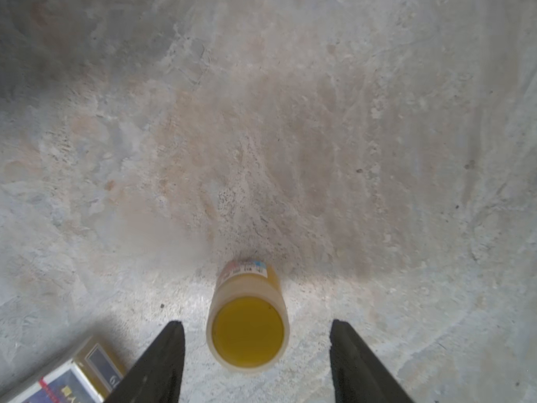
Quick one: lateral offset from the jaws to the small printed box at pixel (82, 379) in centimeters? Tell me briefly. Estimate: 8.5 cm left.
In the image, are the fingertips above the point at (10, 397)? Yes.
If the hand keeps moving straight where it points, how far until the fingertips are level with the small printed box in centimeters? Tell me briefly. 0.9 cm ahead.
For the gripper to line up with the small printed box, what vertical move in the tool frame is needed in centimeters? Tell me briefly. About 4.7 cm down.
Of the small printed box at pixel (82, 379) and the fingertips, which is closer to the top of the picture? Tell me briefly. The fingertips are closer to the top edge than the small printed box at pixel (82, 379).
